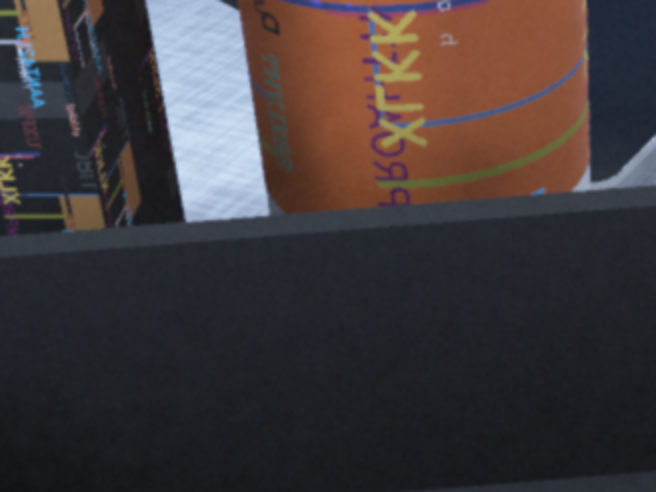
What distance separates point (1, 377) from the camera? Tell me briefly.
About 356 mm.
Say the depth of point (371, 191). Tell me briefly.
Roughly 390 mm from the viewpoint.
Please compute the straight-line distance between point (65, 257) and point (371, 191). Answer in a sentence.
I get 83 mm.
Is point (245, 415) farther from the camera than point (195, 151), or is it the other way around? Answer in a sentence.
Point (195, 151) sits farther back.
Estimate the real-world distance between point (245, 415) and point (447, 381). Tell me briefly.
Estimated: 46 mm.
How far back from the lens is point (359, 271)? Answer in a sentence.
Point (359, 271) sits about 340 mm away.
